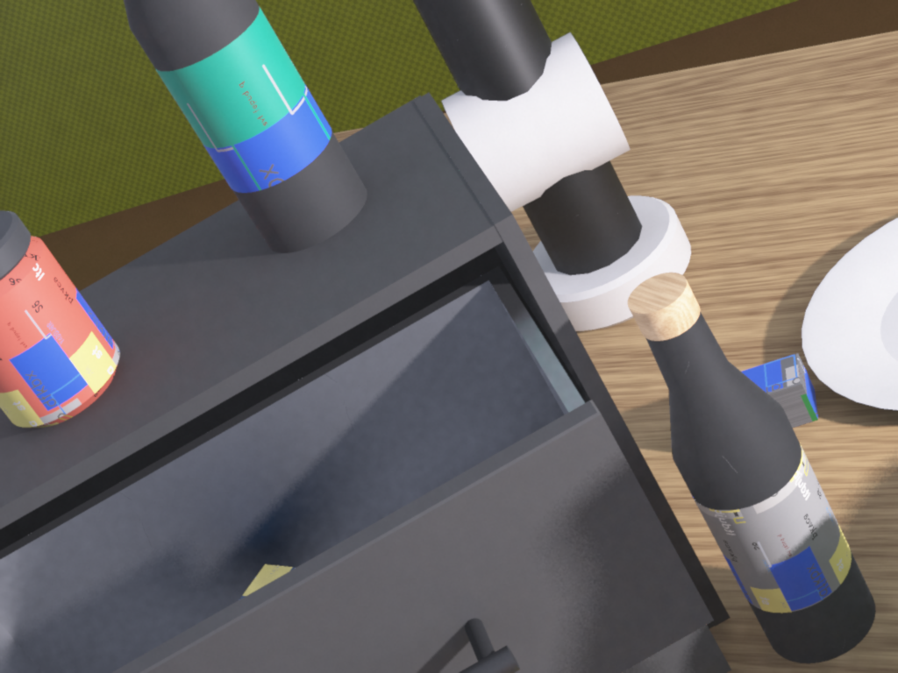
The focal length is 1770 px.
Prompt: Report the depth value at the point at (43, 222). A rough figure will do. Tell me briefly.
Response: Maybe 4.36 m.

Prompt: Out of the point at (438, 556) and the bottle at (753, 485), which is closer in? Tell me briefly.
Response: the point at (438, 556)

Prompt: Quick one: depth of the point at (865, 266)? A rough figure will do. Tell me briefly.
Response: The depth is 1.15 m.

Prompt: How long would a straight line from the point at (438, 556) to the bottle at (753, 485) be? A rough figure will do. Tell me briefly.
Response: Around 0.21 m.

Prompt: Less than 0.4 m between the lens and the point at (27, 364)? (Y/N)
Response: N

